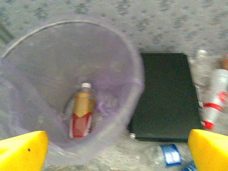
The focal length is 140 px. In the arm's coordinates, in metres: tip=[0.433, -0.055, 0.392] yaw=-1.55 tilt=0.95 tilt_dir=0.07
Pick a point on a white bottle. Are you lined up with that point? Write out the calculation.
White bottle: pixel (213, 103)
Spot straight below the gripper: (126, 157)
Gap right in the image ≈ 0.276 m
Gap up in the image ≈ 0.144 m
Image right, in the arm's axes = (cos(yaw), sin(yaw)) = (cos(-1.55), sin(-1.55)) = (0.021, -1.000)
Image up, in the arm's axes = (-sin(yaw), cos(yaw)) = (1.000, 0.021)
Move = gap right × image right + gap up × image up = 0.276 × (0.021, -1.000) + 0.144 × (1.000, 0.021) = (0.150, -0.273) m
Target = tip + move = (0.433, -0.055) + (0.150, -0.273) = (0.583, -0.328) m
Distance to move = √(0.150² + (-0.273)²) = 0.311 m
Lined up (within 0.02 m)? 0.311 ≥ 0.02, so no
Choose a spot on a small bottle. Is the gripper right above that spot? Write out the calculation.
Small bottle: pixel (171, 156)
Spot straight below the gripper: (126, 157)
Gap right in the image ≈ 0.120 m
Gap up in the image ≈ -0.001 m
Image right, in the arm's axes = (cos(yaw), sin(yaw)) = (cos(-1.55), sin(-1.55)) = (0.021, -1.000)
Image up, in the arm's axes = (-sin(yaw), cos(yaw)) = (1.000, 0.021)
Move = gap right × image right + gap up × image up = 0.120 × (0.021, -1.000) + (-0.001) × (1.000, 0.021) = (0.002, -0.120) m
Target = tip + move = (0.433, -0.055) + (0.002, -0.120) = (0.435, -0.175) m
Distance to move = √(0.002² + (-0.120)²) = 0.120 m
Lined up (within 0.02 m)? 0.120 ≥ 0.02, so no
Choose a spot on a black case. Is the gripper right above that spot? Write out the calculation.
Black case: pixel (167, 96)
Spot straight below the gripper: (126, 157)
Gap right in the image ≈ 0.133 m
Gap up in the image ≈ 0.163 m
Image right, in the arm's axes = (cos(yaw), sin(yaw)) = (cos(-1.55), sin(-1.55)) = (0.021, -1.000)
Image up, in the arm's axes = (-sin(yaw), cos(yaw)) = (1.000, 0.021)
Move = gap right × image right + gap up × image up = 0.133 × (0.021, -1.000) + 0.163 × (1.000, 0.021) = (0.166, -0.130) m
Target = tip + move = (0.433, -0.055) + (0.166, -0.130) = (0.599, -0.185) m
Distance to move = √(0.166² + (-0.130)²) = 0.211 m
Lined up (within 0.02 m)? 0.211 ≥ 0.02, so no
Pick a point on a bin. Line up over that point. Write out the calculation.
Bin: pixel (117, 46)
Spot straight below the gripper: (126, 157)
Gap right in the image ≈ -0.005 m
Gap up in the image ≈ 0.184 m
Image right, in the arm's axes = (cos(yaw), sin(yaw)) = (cos(-1.55), sin(-1.55)) = (0.021, -1.000)
Image up, in the arm's axes = (-sin(yaw), cos(yaw)) = (1.000, 0.021)
Move = gap right × image right + gap up × image up = -0.005 × (0.021, -1.000) + 0.184 × (1.000, 0.021) = (0.184, 0.009) m
Target = tip + move = (0.433, -0.055) + (0.184, 0.009) = (0.617, -0.046) m
Distance to move = √(0.184² + 0.009²) = 0.184 m
Lined up before the move (within 0.02 m)? 0.184 ≥ 0.02, so no
